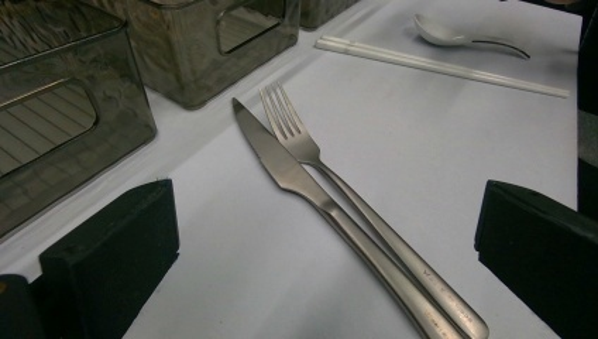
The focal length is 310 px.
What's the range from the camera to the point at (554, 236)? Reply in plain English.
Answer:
That's 6.6 cm.
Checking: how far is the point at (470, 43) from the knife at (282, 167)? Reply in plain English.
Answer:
Just about 29.0 cm.
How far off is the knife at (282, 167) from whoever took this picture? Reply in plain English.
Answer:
Its depth is about 20.2 cm.
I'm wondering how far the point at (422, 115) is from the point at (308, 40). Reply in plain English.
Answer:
About 14.6 cm.
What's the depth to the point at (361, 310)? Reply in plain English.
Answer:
The camera is 15.1 cm from the point at (361, 310).
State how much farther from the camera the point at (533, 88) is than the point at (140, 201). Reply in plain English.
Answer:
The point at (533, 88) is farther by 22.5 cm.
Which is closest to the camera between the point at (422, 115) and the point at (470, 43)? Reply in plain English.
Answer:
Should be the point at (422, 115).
